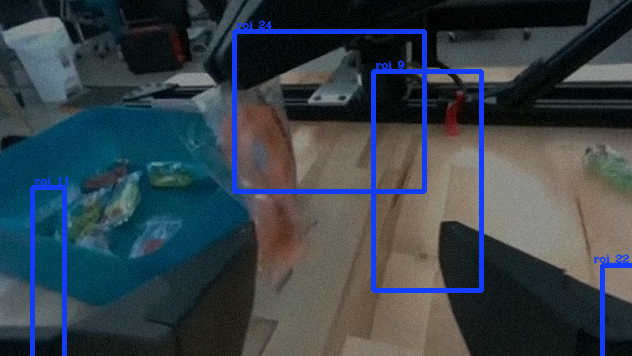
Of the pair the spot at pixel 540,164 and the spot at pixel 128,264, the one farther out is the spot at pixel 540,164.
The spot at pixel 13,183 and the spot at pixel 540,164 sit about 47.9 cm from each other.
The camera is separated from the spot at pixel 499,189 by 34.6 cm.
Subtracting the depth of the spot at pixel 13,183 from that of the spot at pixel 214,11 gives -18.9 cm.
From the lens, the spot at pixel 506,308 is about 7.7 cm away.
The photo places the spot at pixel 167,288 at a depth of 7.0 cm.
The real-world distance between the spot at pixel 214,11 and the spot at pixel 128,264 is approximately 14.3 cm.
